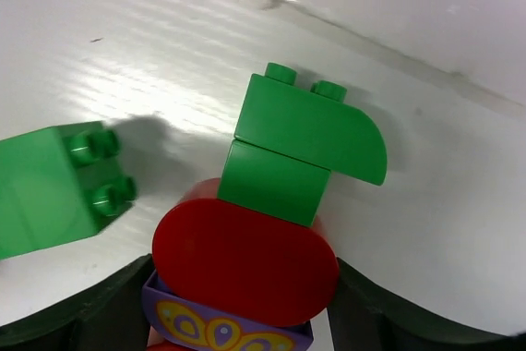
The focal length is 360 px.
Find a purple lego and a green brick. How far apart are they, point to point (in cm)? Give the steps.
Purple lego: pixel (258, 339), depth ≈ 12.8 cm
Green brick: pixel (43, 188), depth ≈ 9.9 cm
Gap across the image ≈ 7.8 cm
Depth gap = 12.8 − 9.9 = 2.9 cm
Straight-line distance = √(gap across the image² + depth gap²) = √(7.8² + 2.9²) = 8.3 cm
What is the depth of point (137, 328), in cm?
12.2
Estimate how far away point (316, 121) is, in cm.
10.5
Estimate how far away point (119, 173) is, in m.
0.12
